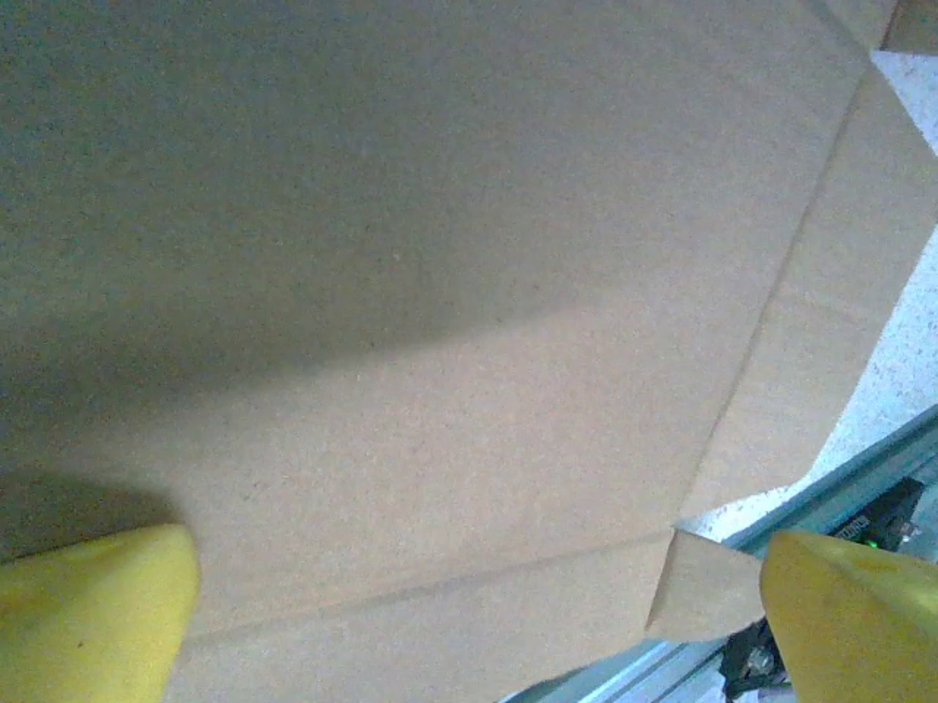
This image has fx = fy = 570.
Looking at the image, how far left or right of the fingertips is the cardboard located at <434, 299> (inches)?
Answer:
left: 0.3
How far forward is the cardboard located at <434, 299>, measured from the fingertips along where the gripper points (inches)? Number only.
Answer:
1.5
